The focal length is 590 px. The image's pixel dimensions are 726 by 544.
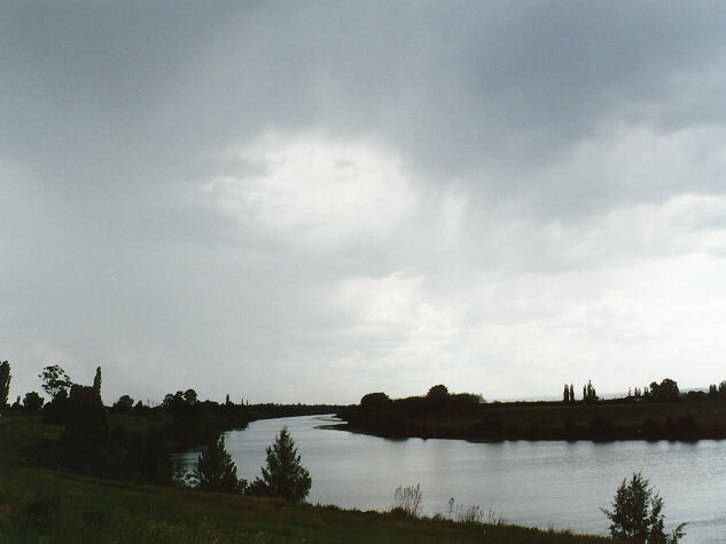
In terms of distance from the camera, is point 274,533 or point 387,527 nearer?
point 274,533

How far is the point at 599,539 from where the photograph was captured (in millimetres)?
31219

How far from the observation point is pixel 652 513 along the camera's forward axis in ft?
125

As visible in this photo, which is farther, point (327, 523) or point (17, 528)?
point (327, 523)

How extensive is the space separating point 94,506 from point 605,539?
1025 inches

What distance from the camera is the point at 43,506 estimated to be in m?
20.5

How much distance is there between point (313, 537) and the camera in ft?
81.1

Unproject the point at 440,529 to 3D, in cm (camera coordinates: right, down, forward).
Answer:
(423, 1401, 3196)

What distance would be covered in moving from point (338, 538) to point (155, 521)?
312 inches

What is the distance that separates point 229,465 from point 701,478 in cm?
5627

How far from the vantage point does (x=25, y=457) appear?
67355 mm

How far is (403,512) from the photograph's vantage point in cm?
3860

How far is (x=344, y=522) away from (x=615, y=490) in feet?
139

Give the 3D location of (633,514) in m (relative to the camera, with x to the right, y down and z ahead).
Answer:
(17.00, 15.26, 37.04)

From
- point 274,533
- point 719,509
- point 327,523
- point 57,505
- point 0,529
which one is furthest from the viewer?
point 719,509

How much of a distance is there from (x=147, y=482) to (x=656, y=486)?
55.0 meters

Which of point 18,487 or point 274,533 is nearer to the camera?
point 274,533

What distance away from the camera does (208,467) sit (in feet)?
187

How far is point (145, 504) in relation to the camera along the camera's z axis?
3383cm

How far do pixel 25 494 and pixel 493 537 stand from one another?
2282cm

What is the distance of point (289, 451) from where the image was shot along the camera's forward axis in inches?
2227

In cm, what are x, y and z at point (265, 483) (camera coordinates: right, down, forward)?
(-936, 2029, 5615)

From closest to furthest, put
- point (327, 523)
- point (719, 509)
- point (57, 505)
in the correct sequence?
1. point (57, 505)
2. point (327, 523)
3. point (719, 509)
